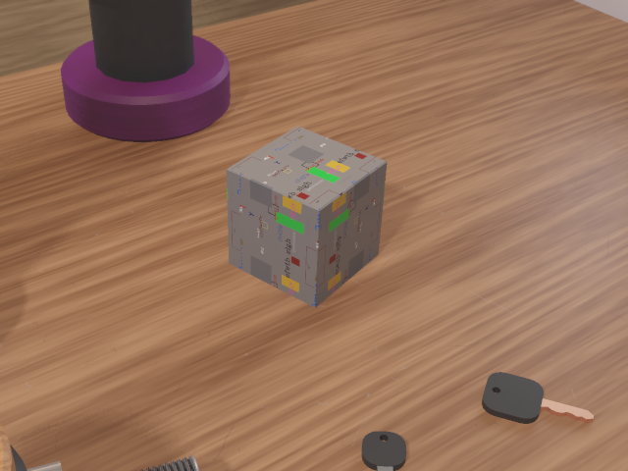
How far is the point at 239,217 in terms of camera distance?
1.611ft

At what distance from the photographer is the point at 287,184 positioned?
1.534ft

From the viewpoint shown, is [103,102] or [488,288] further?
[103,102]

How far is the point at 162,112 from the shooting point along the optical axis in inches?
24.03

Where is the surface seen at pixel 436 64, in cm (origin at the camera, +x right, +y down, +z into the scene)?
(10.0, -14.1, 74.4)

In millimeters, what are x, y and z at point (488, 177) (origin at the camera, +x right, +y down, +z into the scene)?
(116, -39, 603)

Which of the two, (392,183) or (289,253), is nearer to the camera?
(289,253)

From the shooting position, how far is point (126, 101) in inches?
23.79

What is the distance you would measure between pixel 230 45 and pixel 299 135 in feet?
0.91

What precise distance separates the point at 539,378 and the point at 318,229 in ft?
0.44

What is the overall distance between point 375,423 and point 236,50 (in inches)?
16.50

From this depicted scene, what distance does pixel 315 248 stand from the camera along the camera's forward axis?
1.526 ft

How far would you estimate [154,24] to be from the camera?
60.0 cm

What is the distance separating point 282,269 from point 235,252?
3.3cm

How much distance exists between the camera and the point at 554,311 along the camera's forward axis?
1.617 feet

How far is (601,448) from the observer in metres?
0.41

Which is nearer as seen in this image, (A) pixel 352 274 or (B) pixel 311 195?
(B) pixel 311 195
